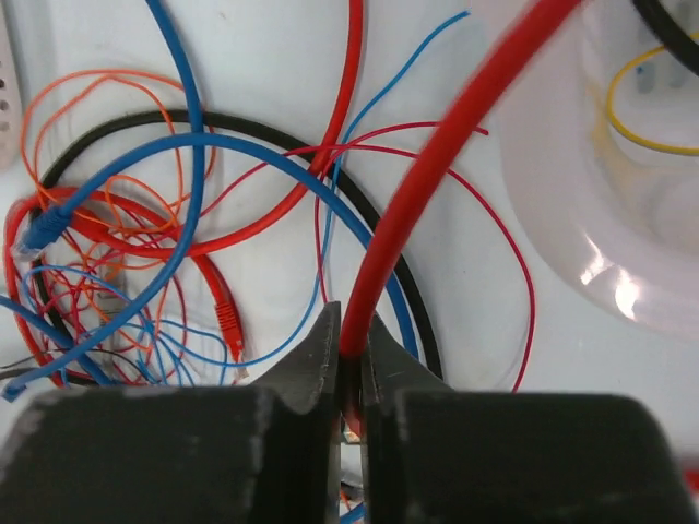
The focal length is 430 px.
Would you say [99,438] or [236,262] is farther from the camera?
[236,262]

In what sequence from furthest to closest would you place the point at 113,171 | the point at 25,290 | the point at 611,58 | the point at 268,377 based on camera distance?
1. the point at 25,290
2. the point at 113,171
3. the point at 611,58
4. the point at 268,377

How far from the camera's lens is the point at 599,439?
31 millimetres

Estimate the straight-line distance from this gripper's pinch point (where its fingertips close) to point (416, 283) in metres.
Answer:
0.061

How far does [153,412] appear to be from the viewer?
3.3 centimetres

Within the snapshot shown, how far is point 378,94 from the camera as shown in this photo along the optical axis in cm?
18.3

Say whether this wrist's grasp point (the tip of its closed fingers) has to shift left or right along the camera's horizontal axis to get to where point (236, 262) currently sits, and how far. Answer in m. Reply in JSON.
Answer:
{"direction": "left", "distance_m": 0.062}

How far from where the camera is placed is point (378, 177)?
19.3cm

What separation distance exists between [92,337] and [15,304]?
0.091 metres

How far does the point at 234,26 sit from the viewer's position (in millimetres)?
195

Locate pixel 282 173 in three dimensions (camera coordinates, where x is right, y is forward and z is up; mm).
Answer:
(-35, 205, 44)

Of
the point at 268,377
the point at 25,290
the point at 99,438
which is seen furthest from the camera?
the point at 25,290

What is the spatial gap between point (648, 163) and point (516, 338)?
8.8 centimetres

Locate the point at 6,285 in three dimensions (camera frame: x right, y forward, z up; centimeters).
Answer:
(-24.8, 30.0, -1.5)

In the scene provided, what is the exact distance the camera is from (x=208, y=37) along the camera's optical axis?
0.657ft

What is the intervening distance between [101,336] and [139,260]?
0.155ft

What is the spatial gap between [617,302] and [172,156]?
0.731ft

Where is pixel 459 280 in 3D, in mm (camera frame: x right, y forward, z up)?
(48, 194, -7)

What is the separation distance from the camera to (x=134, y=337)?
0.885 ft

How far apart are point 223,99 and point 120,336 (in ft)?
0.550

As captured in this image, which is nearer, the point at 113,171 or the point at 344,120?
the point at 344,120

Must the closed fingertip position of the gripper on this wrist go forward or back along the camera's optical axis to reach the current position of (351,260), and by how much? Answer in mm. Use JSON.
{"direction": "forward", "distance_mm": 59}

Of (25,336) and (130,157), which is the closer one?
(130,157)

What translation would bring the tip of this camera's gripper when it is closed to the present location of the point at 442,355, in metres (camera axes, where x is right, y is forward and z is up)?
(0.044, 0.058, -0.027)

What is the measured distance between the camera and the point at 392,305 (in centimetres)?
20.8

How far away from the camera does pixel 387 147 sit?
0.615ft

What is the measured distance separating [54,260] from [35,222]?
4.8cm
